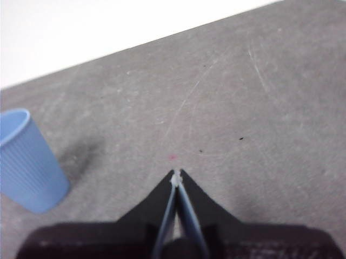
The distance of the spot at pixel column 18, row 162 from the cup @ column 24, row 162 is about 0.6 cm.
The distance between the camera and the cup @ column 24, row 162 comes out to 25.2 cm.
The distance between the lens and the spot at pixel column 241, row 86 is 39.0 cm.
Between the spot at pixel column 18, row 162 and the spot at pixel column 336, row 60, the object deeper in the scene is the spot at pixel column 336, row 60.
